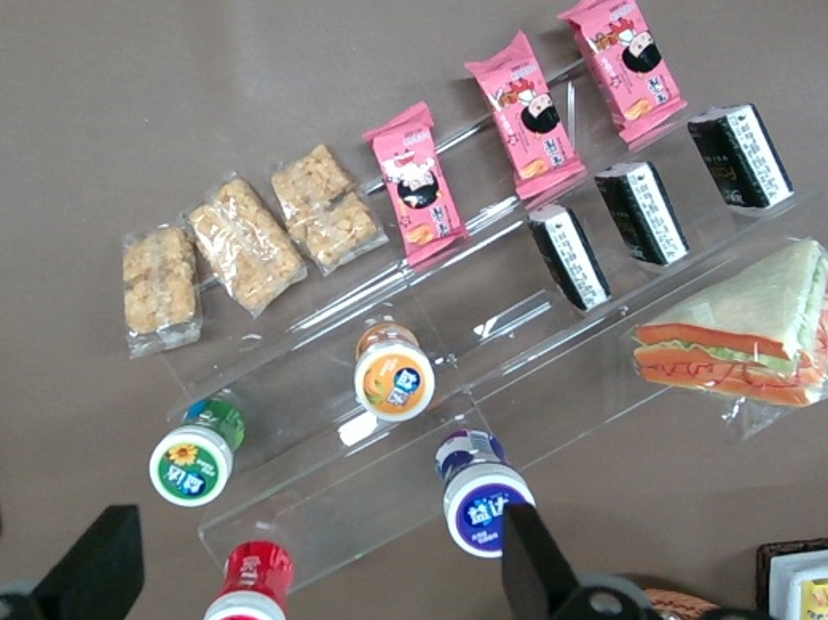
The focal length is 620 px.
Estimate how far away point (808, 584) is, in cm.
57.4
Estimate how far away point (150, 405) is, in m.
0.601
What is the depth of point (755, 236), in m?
0.525
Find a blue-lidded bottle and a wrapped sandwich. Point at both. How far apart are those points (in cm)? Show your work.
Blue-lidded bottle: pixel (482, 504), depth ≈ 37.0 cm
Wrapped sandwich: pixel (744, 338), depth ≈ 35.9 cm
Difference across the image ≈ 18.3 cm
Depth difference = 37.0 − 35.9 = 1.1 cm
Straight-line distance = √(difference across the image² + depth difference²) = √(18.3² + 1.1²) = 18.3 cm
